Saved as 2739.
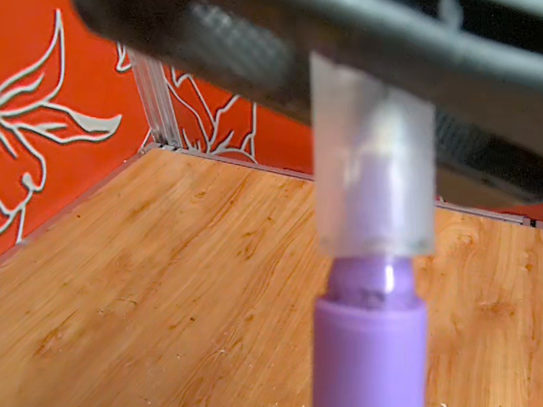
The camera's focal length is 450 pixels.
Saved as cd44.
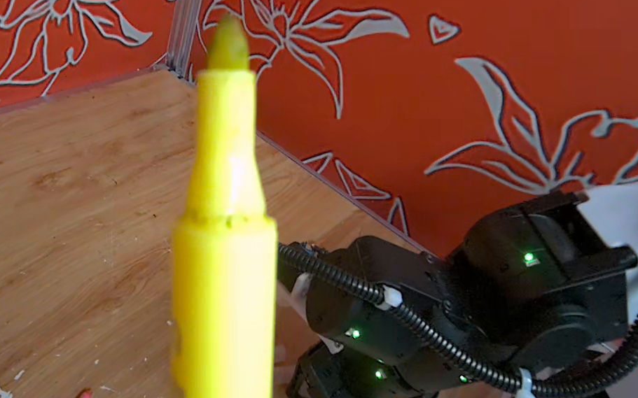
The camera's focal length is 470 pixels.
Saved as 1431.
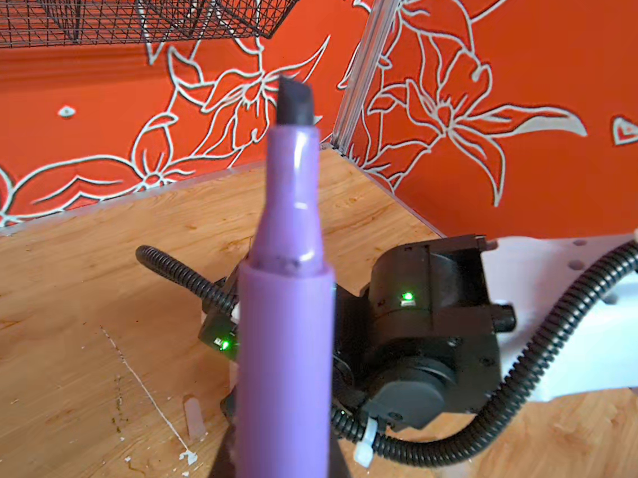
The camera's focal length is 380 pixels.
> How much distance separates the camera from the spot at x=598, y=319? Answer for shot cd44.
12.1 inches
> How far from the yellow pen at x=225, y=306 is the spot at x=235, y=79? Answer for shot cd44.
1.1 inches
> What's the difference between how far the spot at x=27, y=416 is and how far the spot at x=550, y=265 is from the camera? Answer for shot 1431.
5.4 inches
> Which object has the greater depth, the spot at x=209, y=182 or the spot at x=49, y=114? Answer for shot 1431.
the spot at x=209, y=182
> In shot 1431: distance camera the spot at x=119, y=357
15.7 inches
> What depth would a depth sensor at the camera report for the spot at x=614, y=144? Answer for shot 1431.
23.4 inches
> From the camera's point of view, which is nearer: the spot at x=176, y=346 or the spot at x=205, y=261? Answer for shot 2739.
the spot at x=176, y=346
